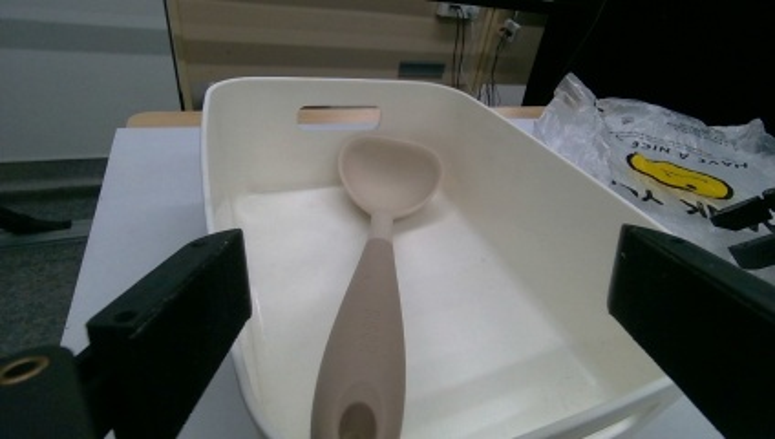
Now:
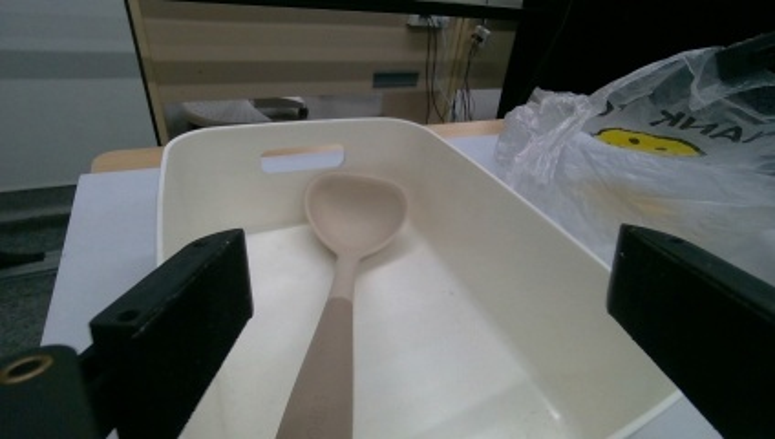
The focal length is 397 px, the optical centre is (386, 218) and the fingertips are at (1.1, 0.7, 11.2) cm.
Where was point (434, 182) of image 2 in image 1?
[470, 148]
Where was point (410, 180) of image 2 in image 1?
[444, 146]
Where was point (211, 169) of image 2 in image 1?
[249, 120]
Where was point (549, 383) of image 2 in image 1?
[585, 350]
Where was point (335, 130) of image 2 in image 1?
[372, 90]
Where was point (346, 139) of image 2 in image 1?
[382, 101]
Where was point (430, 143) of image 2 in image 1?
[468, 108]
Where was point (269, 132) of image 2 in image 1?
[307, 87]
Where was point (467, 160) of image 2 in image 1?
[507, 123]
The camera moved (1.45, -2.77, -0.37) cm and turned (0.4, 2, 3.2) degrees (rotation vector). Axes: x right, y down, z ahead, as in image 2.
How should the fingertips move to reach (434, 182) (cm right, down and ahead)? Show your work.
In image 1: (470, 148)
Lens distortion: small
With the camera's turn undone = (470, 148) rotated by (-0.4, -2, -3.2) degrees = (452, 147)
Parallax in y = 147 - 182 = -35 px
Pixels from centre = 147 - 218 = -71 px
Depth = (focal length * move down - pixels from centre * move ahead) / parallax = (397 * (-2.77) - (-71) * (-0.37)) / (-35) = (-1099.69 - 26.27) / (-35) = -1125.96 / (-35) = 32.2 cm
Right of the camera = (x - centre x) * depth / focal length = (434 - 386) * 32.2 / 397 = 3.9 cm
Down from the camera = (y - centre y) * depth / focal length = (182 - 218) * 32.2 / 397 = -2.9 cm
From the fingertips = (right, down, depth) - fingertips = (3.9, -2.9, 32.2) - (1.1, 0.7, 11.2) = (2.8, -3.6, 21.0) cm
Would the fingertips close on that exact spot? no
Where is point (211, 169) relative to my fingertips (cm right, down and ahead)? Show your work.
In image 1: (249, 120)
Lens distortion: small
With the camera's turn undone = (249, 120) rotated by (-0.4, -2, -3.2) degrees = (228, 130)
Parallax in y = 130 - 169 = -39 px
Pixels from centre = 130 - 218 = -88 px
Depth = (focal length * move down - pixels from centre * move ahead) / parallax = (397 * (-2.77) - (-88) * (-0.37)) / (-39) = (-1099.69 - 32.56) / (-39) = -1132.25 / (-39) = 29.0 cm
Right of the camera = (x - centre x) * depth / focal length = (211 - 386) * 29.0 / 397 = -12.8 cm
Down from the camera = (y - centre y) * depth / focal length = (169 - 218) * 29.0 / 397 = -3.6 cm
From the fingertips = (right, down, depth) - fingertips = (-12.8, -3.6, 29.0) - (1.1, 0.7, 11.2) = (-13.9, -4.3, 17.8) cm
Would the fingertips close on that exact spot? no
